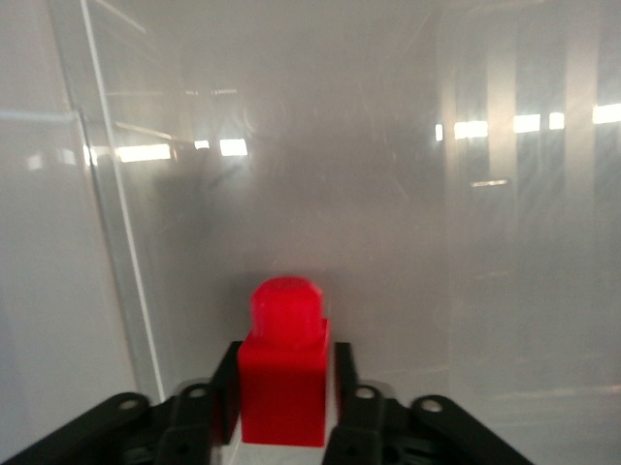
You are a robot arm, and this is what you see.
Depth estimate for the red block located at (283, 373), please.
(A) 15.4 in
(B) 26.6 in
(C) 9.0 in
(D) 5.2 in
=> (D) 5.2 in
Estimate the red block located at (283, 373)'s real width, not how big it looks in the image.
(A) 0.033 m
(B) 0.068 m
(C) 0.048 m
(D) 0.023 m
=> (A) 0.033 m
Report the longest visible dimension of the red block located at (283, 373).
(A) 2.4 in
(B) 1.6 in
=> (A) 2.4 in
